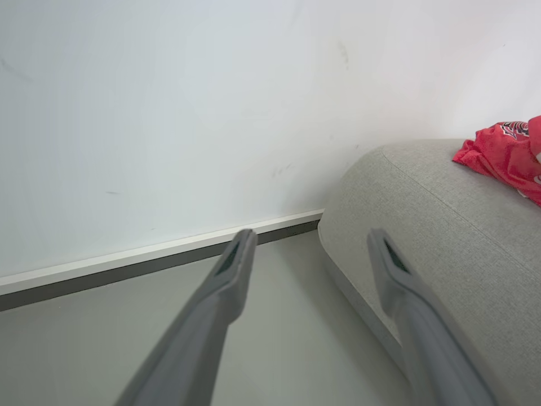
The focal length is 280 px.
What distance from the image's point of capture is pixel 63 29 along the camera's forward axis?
0.958ft

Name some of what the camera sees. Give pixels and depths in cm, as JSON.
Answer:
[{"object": "large grey woven seat", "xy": [506, 271], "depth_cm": 28.9}]

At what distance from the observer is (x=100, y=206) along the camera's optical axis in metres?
0.43

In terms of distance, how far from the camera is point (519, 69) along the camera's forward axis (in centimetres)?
73.8

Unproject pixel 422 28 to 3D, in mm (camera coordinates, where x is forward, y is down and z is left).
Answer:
(495, -334, -289)

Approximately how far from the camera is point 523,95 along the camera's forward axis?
0.85 m

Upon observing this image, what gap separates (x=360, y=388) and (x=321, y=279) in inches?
9.16

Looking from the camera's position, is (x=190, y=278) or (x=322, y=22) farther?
(x=190, y=278)

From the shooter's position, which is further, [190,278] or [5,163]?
[190,278]

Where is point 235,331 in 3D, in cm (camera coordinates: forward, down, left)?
(49.2, 23.2, 6.3)

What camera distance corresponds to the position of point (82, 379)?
15.65 inches

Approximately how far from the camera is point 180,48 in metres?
0.35

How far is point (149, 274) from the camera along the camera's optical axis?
553 millimetres

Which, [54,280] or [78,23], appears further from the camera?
[54,280]

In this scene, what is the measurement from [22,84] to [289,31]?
31.9cm

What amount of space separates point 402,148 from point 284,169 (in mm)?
227

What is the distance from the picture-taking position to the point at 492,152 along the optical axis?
0.37 meters

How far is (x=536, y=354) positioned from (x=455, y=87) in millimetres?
643
